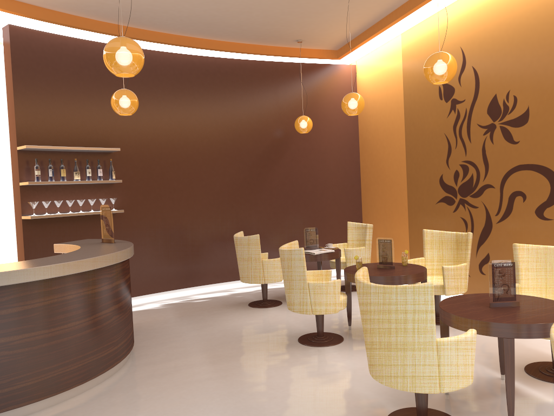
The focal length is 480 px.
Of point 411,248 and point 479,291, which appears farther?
point 411,248

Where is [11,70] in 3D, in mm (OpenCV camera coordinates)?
(-3304, -1714, 5974)

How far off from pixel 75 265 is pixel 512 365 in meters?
3.22

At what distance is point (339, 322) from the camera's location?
562 cm

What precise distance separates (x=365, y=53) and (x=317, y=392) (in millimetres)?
6291

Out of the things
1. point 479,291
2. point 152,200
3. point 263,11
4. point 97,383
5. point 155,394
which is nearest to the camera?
point 155,394

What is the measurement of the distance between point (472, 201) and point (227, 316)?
11.2 feet

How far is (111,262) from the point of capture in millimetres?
4184

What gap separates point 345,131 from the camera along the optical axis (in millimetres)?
8747

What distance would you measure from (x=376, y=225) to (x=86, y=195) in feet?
15.5

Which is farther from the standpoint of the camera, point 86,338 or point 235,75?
point 235,75

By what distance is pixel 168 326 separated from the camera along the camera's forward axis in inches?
229

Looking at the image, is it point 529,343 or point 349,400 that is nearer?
point 349,400

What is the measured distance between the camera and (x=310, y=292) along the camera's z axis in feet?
15.3

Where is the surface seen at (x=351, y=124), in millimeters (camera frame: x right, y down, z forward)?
(1362, -1520, 8782)

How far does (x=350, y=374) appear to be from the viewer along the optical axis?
13.3ft

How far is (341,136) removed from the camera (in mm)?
8723

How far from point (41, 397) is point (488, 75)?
18.3 feet

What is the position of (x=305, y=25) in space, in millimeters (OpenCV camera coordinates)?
(421, -2705, 7108)

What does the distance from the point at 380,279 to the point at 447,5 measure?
3.85m

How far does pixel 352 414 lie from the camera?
11.0 ft

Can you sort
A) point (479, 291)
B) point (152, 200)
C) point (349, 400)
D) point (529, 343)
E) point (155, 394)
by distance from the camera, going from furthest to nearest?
point (152, 200) → point (479, 291) → point (529, 343) → point (155, 394) → point (349, 400)

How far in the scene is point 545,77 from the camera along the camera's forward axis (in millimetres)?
4898
